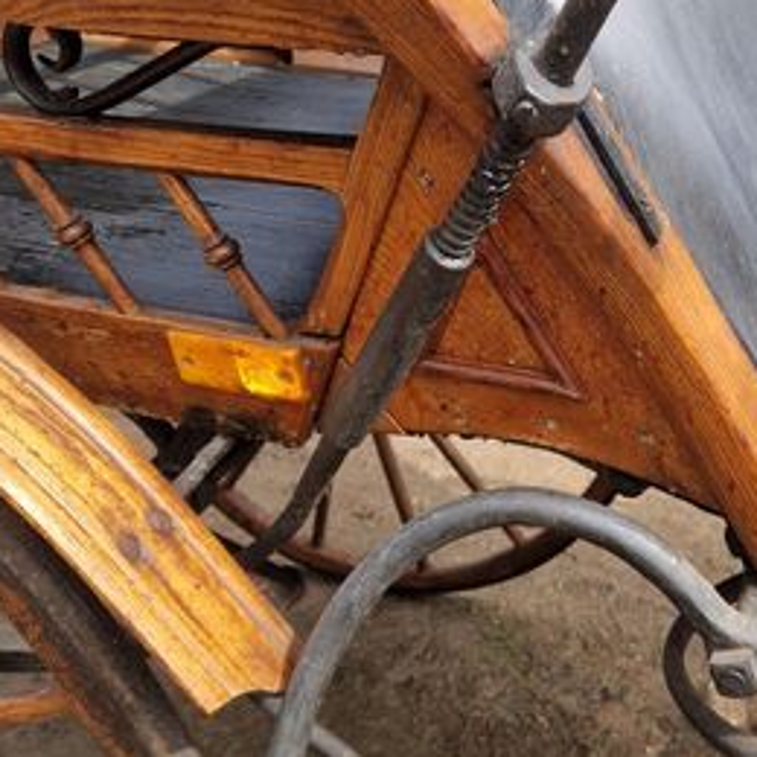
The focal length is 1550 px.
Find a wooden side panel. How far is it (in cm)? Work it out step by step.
Pixel: (519, 339)
Edges: (397, 193), (697, 499)
Size in the image = √((697 - 397)² + (499 - 193)²) = 429 px
Physical size ≈ 31.0 cm
Depth = focal length × physical size / size in the image = 1550 × 31.0 / 429 = 112.0 cm
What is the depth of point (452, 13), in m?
0.976
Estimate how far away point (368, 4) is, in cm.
98.0
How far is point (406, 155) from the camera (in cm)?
107.2
